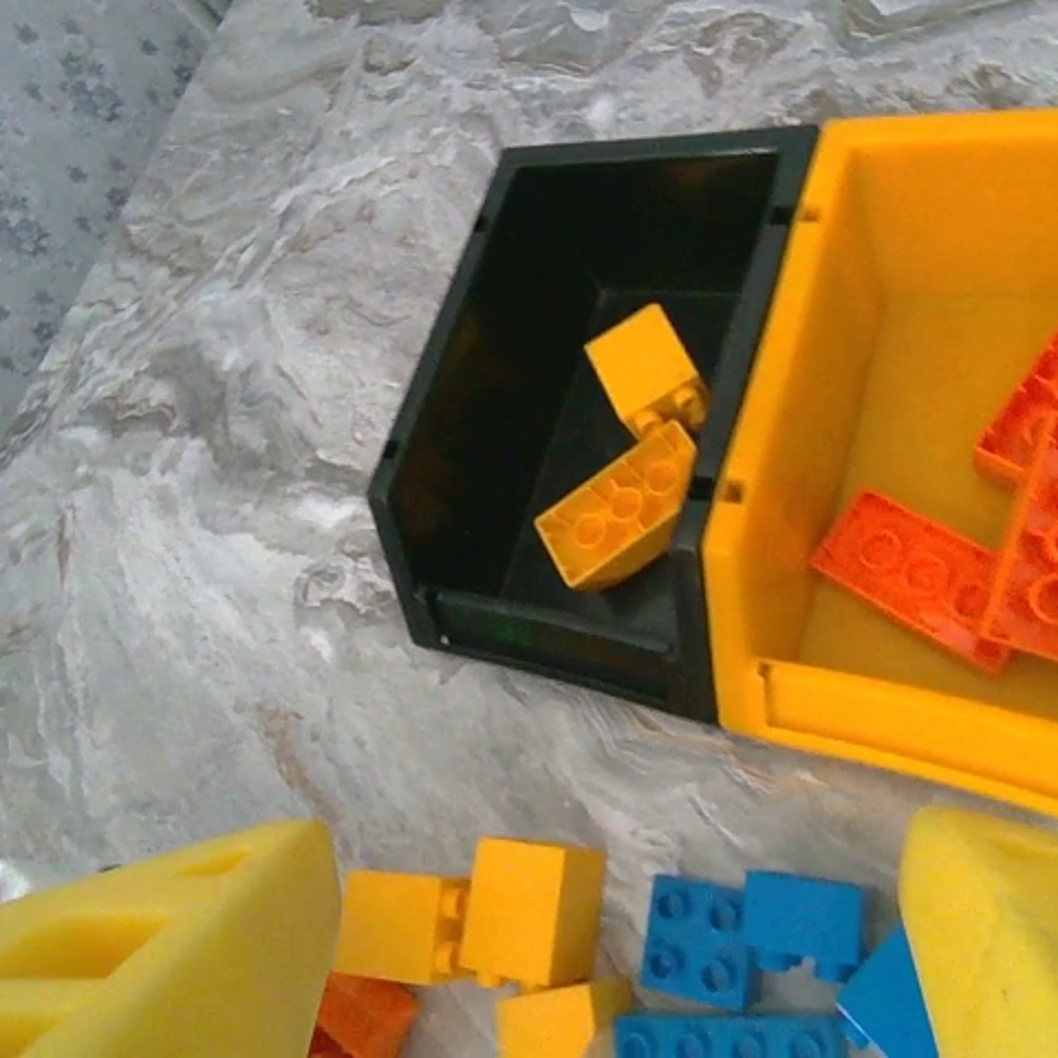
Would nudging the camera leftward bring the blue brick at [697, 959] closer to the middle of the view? no
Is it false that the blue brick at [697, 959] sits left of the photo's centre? yes
